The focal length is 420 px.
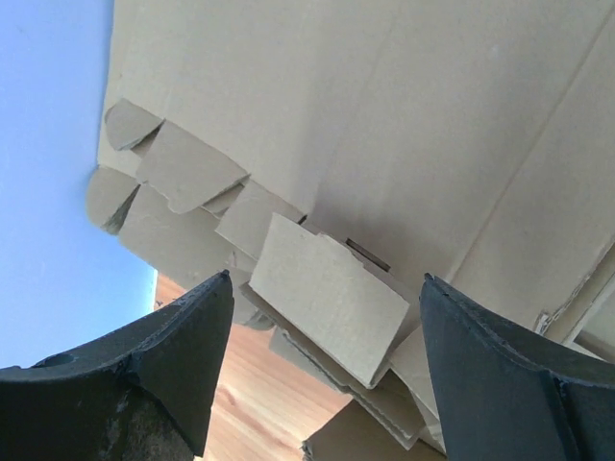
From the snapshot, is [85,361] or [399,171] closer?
[85,361]

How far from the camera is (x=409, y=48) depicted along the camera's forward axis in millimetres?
204

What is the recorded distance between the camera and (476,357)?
92 mm

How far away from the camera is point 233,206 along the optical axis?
26.3 cm

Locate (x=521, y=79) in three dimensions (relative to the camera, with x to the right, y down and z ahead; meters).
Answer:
(0.094, -0.066, 0.176)

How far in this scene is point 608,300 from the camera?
0.151 metres

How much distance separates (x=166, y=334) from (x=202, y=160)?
20.0cm

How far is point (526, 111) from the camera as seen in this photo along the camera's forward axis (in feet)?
0.574

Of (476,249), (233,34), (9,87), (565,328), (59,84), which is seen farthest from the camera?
(59,84)

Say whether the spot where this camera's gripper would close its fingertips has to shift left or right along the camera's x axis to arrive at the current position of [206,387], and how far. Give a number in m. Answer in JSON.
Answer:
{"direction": "left", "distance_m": 0.035}

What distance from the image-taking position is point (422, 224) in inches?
8.03

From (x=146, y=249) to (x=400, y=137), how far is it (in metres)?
0.223

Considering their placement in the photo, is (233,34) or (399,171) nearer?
(399,171)

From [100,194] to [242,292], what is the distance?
192 mm

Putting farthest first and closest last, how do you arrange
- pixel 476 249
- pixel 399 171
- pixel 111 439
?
pixel 399 171, pixel 476 249, pixel 111 439

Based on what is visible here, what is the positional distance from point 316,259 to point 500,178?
0.308ft

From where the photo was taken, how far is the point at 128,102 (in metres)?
0.317

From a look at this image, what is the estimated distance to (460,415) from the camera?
102mm

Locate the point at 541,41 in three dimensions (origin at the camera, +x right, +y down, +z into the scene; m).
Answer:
(0.100, -0.080, 0.171)

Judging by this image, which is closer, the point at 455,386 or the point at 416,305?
the point at 455,386

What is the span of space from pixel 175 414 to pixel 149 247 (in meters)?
0.260

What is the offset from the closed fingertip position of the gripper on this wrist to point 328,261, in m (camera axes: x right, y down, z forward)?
(0.003, -0.004, 0.054)

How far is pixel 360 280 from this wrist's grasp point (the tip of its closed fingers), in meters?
0.046

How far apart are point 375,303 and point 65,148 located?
0.314 meters

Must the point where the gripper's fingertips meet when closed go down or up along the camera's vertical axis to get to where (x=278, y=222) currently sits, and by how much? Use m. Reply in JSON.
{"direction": "up", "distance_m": 0.023}

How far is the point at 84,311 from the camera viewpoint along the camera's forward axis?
1.376ft

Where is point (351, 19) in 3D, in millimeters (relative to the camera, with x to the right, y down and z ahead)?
(23, -112, 219)
